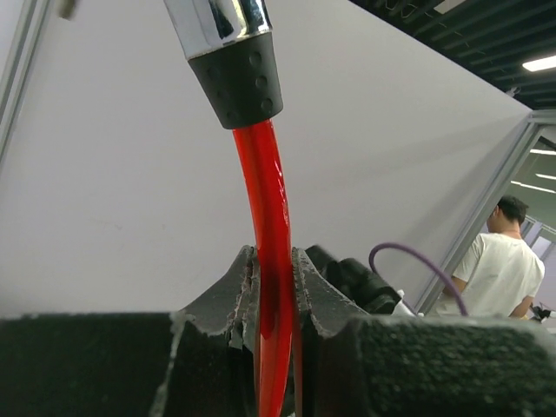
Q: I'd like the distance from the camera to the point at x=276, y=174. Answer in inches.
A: About 4.1 inches
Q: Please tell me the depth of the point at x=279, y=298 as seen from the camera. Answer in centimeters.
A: About 11.8 centimeters
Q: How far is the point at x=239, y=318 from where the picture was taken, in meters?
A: About 0.077 meters
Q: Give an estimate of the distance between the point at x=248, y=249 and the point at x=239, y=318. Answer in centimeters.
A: About 5.8 centimeters
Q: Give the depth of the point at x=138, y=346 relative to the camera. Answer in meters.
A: About 0.033 meters
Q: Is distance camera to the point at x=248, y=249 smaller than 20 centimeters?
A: Yes
